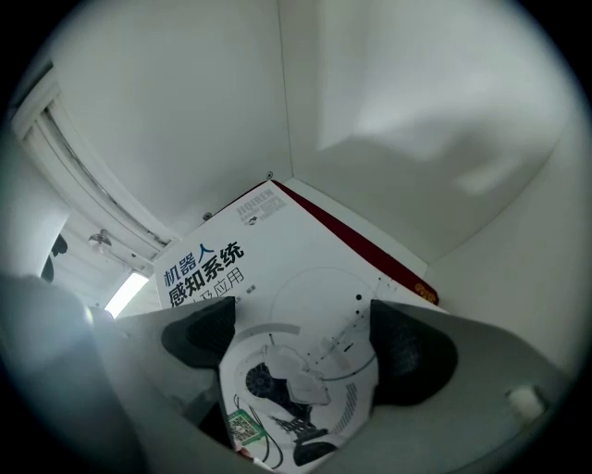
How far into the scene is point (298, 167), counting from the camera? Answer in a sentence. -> The depth is 24.4 centimetres.
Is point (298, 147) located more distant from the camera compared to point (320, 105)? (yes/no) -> yes
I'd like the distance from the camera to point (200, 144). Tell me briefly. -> Depth: 13.4 centimetres.
